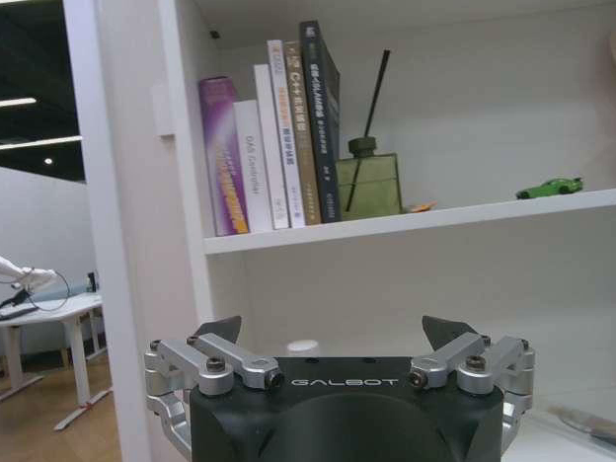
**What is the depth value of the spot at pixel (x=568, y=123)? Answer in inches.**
about 26.4 inches

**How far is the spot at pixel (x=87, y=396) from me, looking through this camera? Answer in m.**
about 2.788 metres

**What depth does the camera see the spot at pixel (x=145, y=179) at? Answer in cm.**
about 69.3 centimetres

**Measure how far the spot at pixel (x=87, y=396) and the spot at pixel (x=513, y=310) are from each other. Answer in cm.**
about 306.5 centimetres

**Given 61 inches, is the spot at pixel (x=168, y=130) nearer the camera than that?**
yep

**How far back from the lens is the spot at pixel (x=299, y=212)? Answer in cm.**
about 49.2 centimetres

